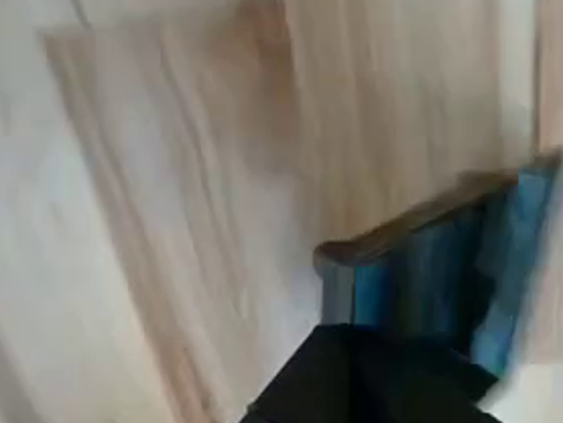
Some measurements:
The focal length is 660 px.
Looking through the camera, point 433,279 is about 13cm away.
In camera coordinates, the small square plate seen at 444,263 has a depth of 13cm.
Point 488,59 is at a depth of 12cm.
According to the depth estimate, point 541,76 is 12cm from the camera.
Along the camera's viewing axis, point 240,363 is 15cm out.
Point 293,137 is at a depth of 13cm.
